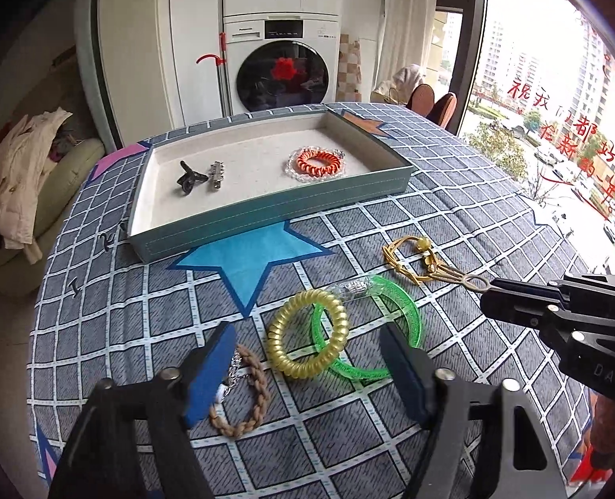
Which one is farther, camera-wise: the washing machine @ (x=283, y=65) or the silver clip @ (x=216, y=175)?
Answer: The washing machine
What is the distance between the camera and pixel (x=195, y=106)? Report lengths in cm. Roughly is fine.
Answer: 107 centimetres
Depth reading at the teal tray @ (x=265, y=212)? Report lengths in cm. Roughly is fine.
Answer: 21 centimetres
I'd like the distance from the camera to pixel (x=181, y=83). Report lengths in cm. Roughly is fine.
Answer: 94 centimetres
Please determine how far apart the silver clip @ (x=216, y=175) and the washing machine @ (x=283, y=65) are. Report lengths in cm. Roughly is fine.
Answer: 115 centimetres
